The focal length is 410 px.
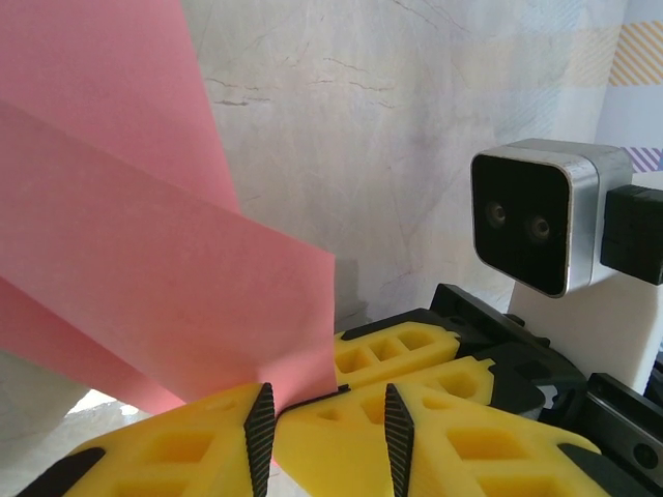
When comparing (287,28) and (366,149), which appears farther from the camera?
(366,149)

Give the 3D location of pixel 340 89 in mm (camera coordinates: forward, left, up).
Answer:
(134, -5, 53)

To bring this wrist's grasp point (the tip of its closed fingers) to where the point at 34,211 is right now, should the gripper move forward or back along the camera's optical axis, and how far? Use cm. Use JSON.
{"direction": "back", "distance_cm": 2.3}

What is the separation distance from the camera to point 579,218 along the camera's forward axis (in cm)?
10.9

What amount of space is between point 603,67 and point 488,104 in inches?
15.16

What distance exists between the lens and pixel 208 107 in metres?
0.099

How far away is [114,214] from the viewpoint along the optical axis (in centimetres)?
8.0

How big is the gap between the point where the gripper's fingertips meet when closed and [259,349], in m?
0.022

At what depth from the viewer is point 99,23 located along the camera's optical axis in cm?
7.7

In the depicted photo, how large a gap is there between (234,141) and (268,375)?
6.1 centimetres

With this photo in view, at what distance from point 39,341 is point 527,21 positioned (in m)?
0.307

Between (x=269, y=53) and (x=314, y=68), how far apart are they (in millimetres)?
18

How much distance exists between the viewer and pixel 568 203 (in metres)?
0.108

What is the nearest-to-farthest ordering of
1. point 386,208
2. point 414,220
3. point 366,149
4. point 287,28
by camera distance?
1. point 287,28
2. point 366,149
3. point 386,208
4. point 414,220

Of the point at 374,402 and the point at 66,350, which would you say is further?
the point at 374,402

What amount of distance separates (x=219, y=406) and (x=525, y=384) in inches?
3.35

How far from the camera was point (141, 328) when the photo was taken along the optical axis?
0.089 meters

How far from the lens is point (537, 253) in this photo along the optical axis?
0.122 metres

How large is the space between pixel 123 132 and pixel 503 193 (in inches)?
4.22

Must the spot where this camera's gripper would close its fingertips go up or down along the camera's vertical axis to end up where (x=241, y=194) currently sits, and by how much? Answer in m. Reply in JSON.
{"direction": "up", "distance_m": 0.051}

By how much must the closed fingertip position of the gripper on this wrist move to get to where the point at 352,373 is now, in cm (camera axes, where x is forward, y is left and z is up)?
(3.2, -0.8, -0.3)

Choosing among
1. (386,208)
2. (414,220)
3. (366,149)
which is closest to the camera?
(366,149)

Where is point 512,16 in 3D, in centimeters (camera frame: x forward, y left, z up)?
(23.7, -11.0, 13.8)

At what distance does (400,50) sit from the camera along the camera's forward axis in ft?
0.511

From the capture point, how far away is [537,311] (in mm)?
147

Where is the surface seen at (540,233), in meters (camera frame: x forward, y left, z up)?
(0.119, -0.063, 0.005)

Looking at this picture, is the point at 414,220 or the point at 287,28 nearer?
the point at 287,28
